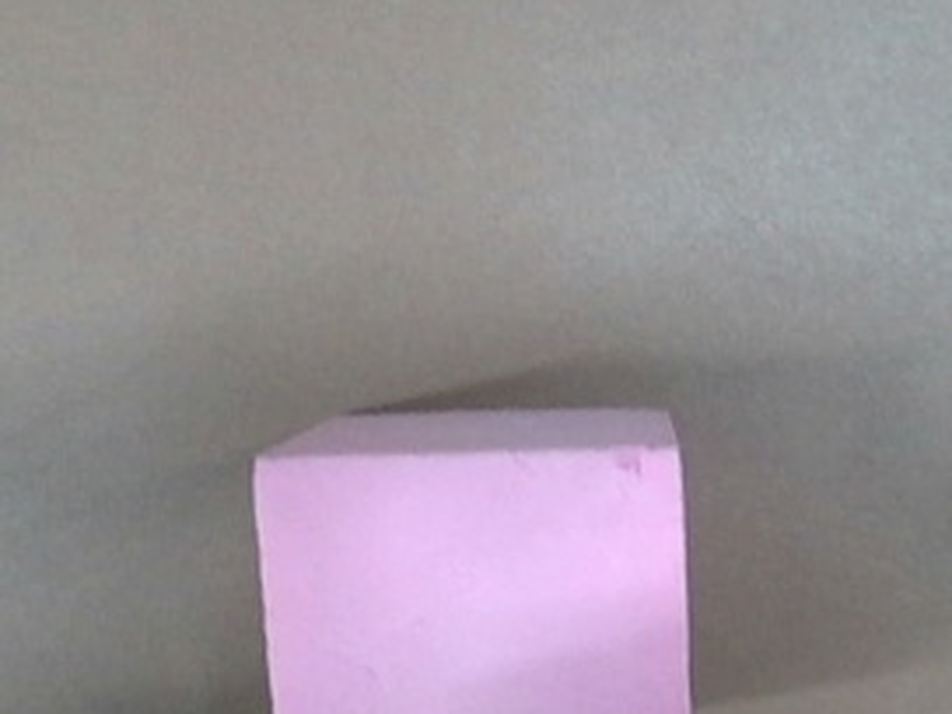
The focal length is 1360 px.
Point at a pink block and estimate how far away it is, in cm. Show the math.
Position in the image: (474, 575)
Endpoints: (267, 633), (683, 622)
Apparent span = sqrt((683 - 267)^2 + (633 - 622)^2) = 416 px
Real span ≈ 6.3 cm
Distance from the camera = focal length * real span / apparent span = 1360 * 6.3 / 416 = 20.6 cm
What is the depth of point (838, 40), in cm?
24.5
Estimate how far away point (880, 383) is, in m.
0.25
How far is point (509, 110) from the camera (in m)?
0.25
